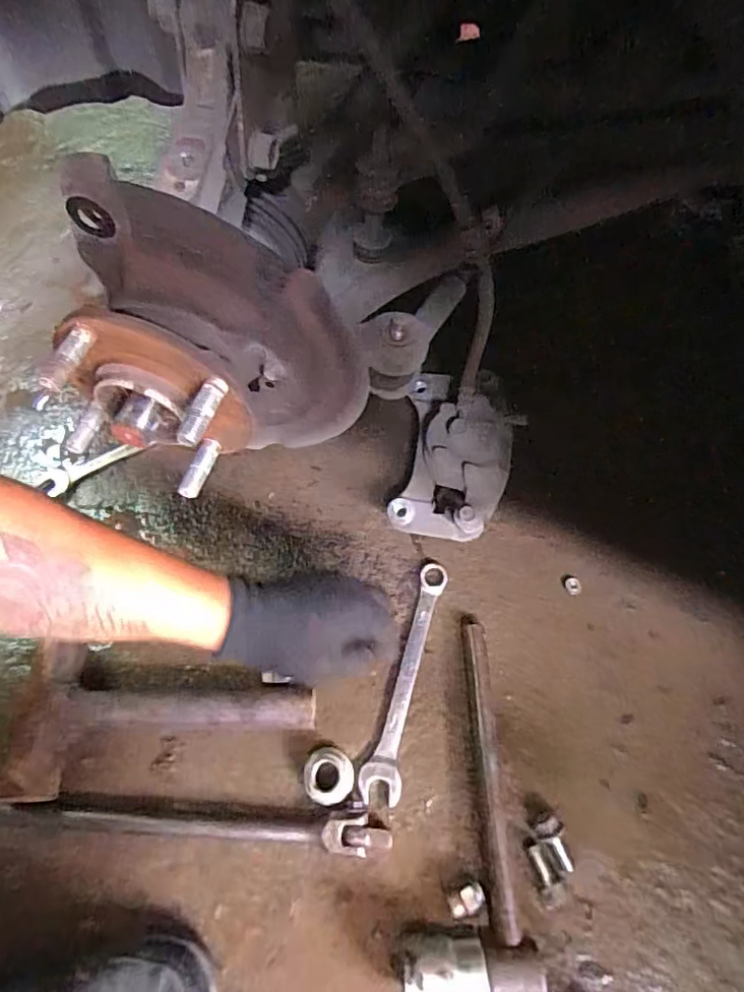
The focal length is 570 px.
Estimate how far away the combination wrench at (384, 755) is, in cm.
51.5
